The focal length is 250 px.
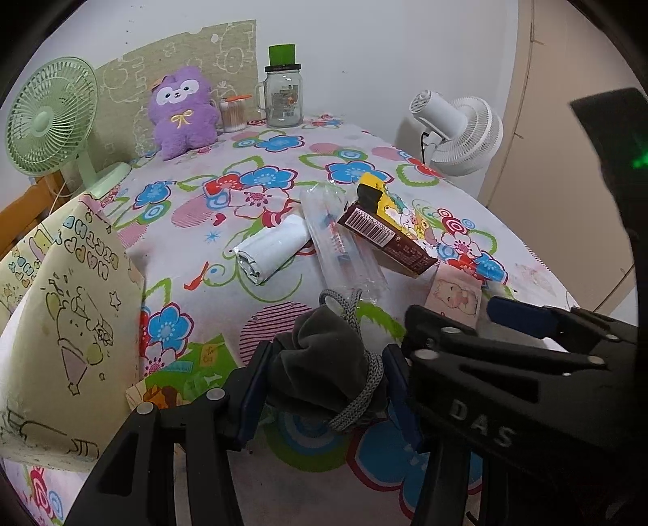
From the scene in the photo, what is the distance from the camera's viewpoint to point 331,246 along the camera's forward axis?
0.16m

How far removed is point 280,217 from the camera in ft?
0.74

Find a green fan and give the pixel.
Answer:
(48, 117)

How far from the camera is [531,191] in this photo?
76.1cm

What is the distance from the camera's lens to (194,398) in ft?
0.32

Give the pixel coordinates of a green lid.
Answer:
(282, 55)

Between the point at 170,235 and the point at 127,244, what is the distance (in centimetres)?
6.2

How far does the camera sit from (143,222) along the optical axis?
0.757 ft

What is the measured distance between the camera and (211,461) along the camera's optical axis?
4.7 cm

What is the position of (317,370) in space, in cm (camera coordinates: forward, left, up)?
(8.8, 0.3, -3.2)

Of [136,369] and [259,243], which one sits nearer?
[136,369]

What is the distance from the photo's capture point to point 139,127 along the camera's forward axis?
1.207 feet

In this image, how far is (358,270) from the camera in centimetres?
15.5

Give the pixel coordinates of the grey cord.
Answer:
(362, 398)

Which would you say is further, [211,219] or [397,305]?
[211,219]

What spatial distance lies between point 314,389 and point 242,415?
3.0 centimetres

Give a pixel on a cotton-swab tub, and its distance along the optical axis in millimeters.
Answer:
(233, 115), 412 millimeters

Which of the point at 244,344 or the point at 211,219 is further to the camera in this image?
the point at 211,219

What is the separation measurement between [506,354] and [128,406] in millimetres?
172

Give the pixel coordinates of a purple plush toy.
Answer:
(180, 111)

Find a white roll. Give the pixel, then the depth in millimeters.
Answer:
(271, 251), 172 millimeters

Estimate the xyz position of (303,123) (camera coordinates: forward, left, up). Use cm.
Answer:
(45.1, 5.0, 33.9)

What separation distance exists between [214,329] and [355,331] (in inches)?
3.91
